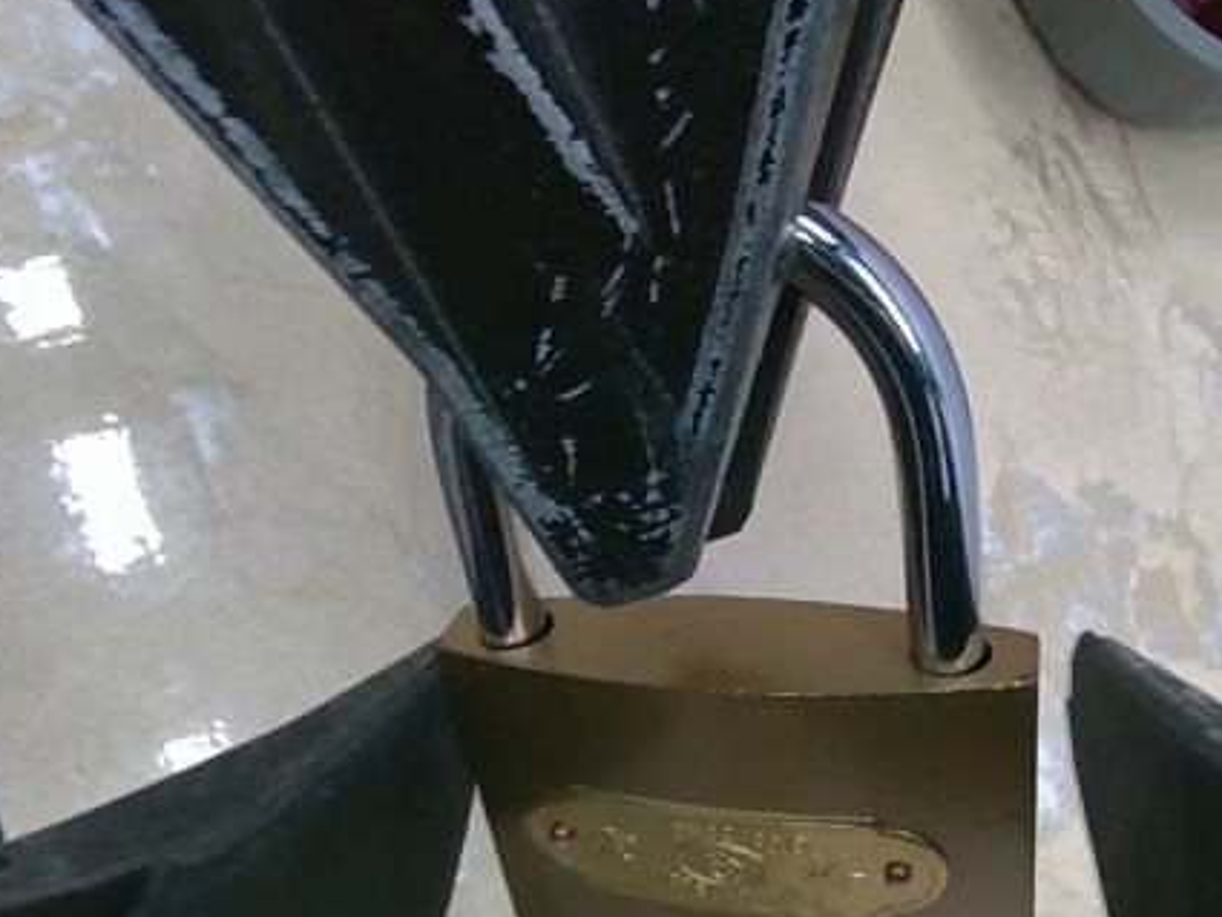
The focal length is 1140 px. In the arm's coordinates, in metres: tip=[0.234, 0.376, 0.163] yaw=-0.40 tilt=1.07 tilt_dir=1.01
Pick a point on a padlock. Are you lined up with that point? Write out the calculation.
Padlock: at (757, 803)
Where the gripper would land, going straight down: (774, 662)
Error right in the image: about -0.008 m
Error up in the image: about -0.017 m
Image right, in the arm's axes = (cos(yaw), sin(yaw)) = (cos(-0.40), sin(-0.40)) = (0.921, -0.389)
Image up, in the arm's axes = (-sin(yaw), cos(yaw)) = (0.389, 0.921)
Move = error right * image right + error up * image up = -0.008 * (0.921, -0.389) + (-0.017) * (0.389, 0.921) = (-0.014, -0.013) m
Goal = tip + move = (0.234, 0.376) + (-0.014, -0.013) = (0.220, 0.363) m
Length of the move = sqrt((-0.014)^2 + (-0.013)^2) = 0.019 m
Lined up (within 0.02 m)? 0.019 < 0.02, so yes
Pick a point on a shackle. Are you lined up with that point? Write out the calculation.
Shackle: at (849, 277)
Where the gripper would land, going straight down: (774, 662)
Error right in the image: about -0.009 m (measured in the arm's xy plane; from this camera angle, the point appears right of the landing spot)
Error up in the image: about 0.029 m
Image right, in the arm's axes = (cos(yaw), sin(yaw)) = (cos(-0.40), sin(-0.40)) = (0.921, -0.389)
Image up, in the arm's axes = (-sin(yaw), cos(yaw)) = (0.389, 0.921)
Move = error right * image right + error up * image up = -0.009 * (0.921, -0.389) + 0.029 * (0.389, 0.921) = (0.003, 0.030) m
Goal = tip + move = (0.234, 0.376) + (0.003, 0.030) = (0.237, 0.406) m
Length of the move = sqrt(0.003^2 + 0.030^2) = 0.030 m
Lined up (within 0.02 m)? 0.030 >= 0.02, so no
